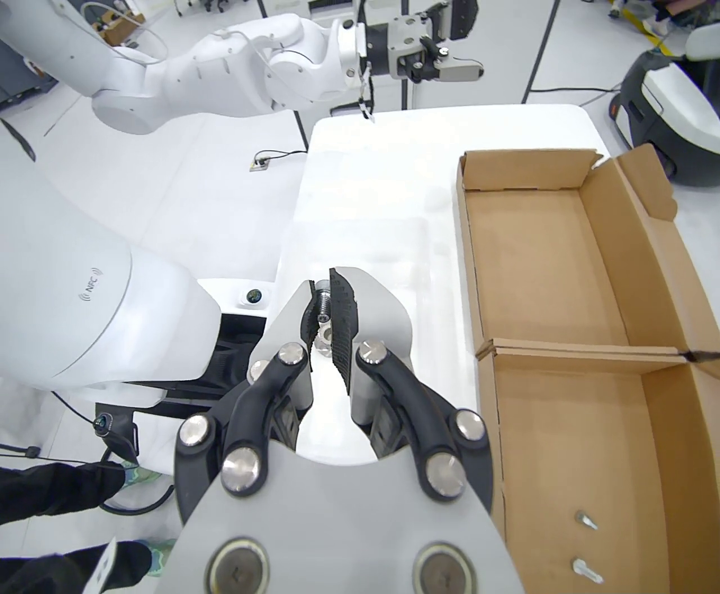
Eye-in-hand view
- Looking at this photo, is the spot at pixel (210, 253) or the spot at pixel (213, 158) farther from where the picture was taken?
- the spot at pixel (213, 158)
- What's the 3D distance the spot at pixel (154, 120) to the spot at pixel (213, 158), in feet? Round it. Spell it out.
- five feet
- Give the depth of the spot at pixel (443, 40) relative to the camera. Give it in feet. Round it. Spell it out.
- one foot
- Is distance camera to the spot at pixel (220, 250) smaller than 8 feet? (yes/no)
- yes
